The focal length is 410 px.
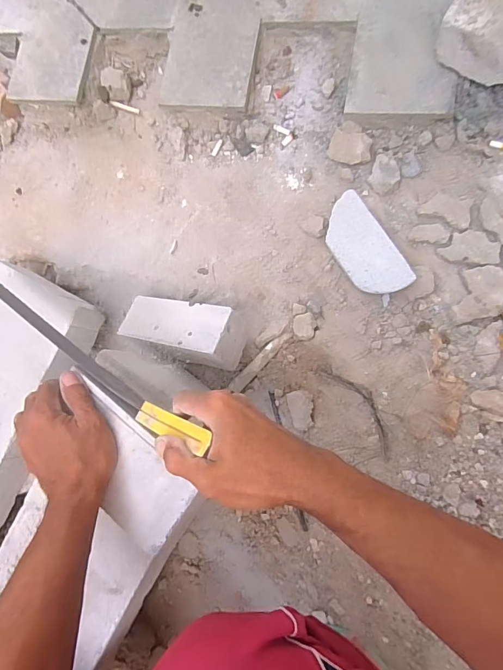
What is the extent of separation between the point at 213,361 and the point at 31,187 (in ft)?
1.661

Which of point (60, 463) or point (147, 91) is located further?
point (147, 91)

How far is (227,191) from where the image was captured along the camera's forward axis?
2.161ft

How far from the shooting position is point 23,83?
714 millimetres

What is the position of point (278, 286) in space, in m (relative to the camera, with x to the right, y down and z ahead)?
(0.041, -0.075, 0.627)

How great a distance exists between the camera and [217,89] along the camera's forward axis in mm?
633

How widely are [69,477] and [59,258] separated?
46.1cm

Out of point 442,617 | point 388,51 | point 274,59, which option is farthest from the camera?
point 274,59

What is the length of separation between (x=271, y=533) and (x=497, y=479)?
0.307 m

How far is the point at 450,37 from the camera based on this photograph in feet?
1.690

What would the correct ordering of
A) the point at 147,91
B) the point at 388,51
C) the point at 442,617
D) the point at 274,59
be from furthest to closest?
the point at 147,91
the point at 274,59
the point at 388,51
the point at 442,617

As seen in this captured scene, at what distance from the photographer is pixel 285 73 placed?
0.652m

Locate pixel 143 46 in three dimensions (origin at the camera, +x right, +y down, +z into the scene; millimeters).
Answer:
(-188, -502, 709)

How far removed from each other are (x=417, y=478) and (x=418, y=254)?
1.005ft

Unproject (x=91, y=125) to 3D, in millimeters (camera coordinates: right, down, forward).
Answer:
(-289, -378, 735)

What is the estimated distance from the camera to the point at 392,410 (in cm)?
55.5

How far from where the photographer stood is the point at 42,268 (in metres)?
0.744

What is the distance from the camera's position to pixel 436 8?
57.2 cm

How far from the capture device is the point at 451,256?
1.842 ft

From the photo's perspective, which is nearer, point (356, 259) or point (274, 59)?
point (356, 259)

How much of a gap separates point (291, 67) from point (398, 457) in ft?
2.017

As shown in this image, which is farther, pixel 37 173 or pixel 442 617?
pixel 37 173

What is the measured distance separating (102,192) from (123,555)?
57.2cm
